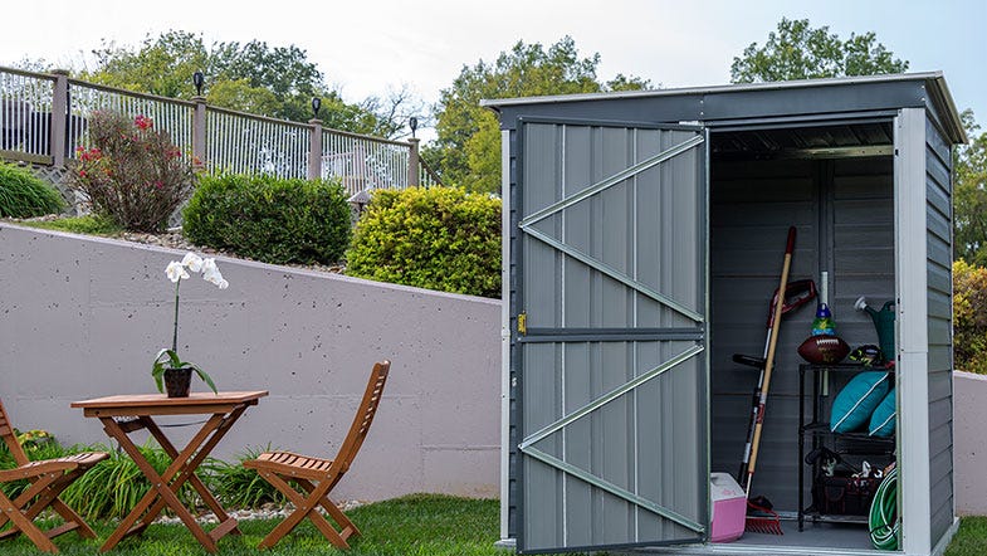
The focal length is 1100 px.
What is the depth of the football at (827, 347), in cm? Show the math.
Endpoints: (797, 349), (850, 349)
Real size ~ 27.7 cm
Size in the image = 850 - 797 = 53 px
Depth = focal length * real size / size in the image = 1100 * 27.7 / 53 = 574.9 cm
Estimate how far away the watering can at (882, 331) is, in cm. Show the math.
Endpoints: (861, 296), (894, 359)
Real size ~ 37.2 cm
Size in the image = sqrt((894 - 861)**2 + (359 - 296)**2) = 71 px
Depth = focal length * real size / size in the image = 1100 * 37.2 / 71 = 576.3 cm
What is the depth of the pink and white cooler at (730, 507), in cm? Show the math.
Endpoints: (727, 472), (727, 542)
Real size ~ 32.6 cm
Size in the image = 542 - 472 = 70 px
Depth = focal length * real size / size in the image = 1100 * 32.6 / 70 = 512.3 cm
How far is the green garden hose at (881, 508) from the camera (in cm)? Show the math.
Endpoints: (890, 467), (890, 551)
Real size ~ 38.7 cm
Size in the image = 551 - 467 = 84 px
Depth = focal length * real size / size in the image = 1100 * 38.7 / 84 = 506.8 cm
